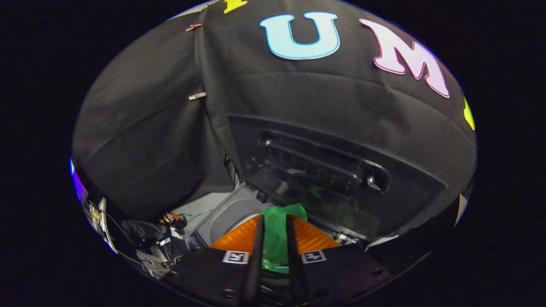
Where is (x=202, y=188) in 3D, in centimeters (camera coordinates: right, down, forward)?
(-63.4, 28.5, 106.4)

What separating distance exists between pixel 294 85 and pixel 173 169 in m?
0.954

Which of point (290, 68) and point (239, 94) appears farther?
point (239, 94)

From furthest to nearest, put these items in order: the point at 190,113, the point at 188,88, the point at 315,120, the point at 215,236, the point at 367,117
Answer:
the point at 190,113 > the point at 188,88 > the point at 315,120 > the point at 367,117 > the point at 215,236

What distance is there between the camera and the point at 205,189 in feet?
3.550

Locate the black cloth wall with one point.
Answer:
(141,128)

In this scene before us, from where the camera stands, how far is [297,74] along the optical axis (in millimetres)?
426

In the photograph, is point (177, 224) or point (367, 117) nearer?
point (367, 117)

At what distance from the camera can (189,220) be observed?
0.901 m

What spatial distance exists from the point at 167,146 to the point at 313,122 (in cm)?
86.9

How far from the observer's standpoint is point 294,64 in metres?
0.401

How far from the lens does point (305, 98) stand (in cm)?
48.2

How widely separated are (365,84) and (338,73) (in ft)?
0.336

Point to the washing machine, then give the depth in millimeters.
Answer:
[222, 215], 302 millimeters

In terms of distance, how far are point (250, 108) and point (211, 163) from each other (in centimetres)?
61.4

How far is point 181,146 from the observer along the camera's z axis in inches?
30.22

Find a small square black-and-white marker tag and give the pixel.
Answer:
(236,257)

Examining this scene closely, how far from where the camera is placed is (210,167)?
1015 mm

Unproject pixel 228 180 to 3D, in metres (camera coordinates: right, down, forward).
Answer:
(-0.393, 0.200, 1.098)

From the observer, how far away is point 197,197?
104.8cm
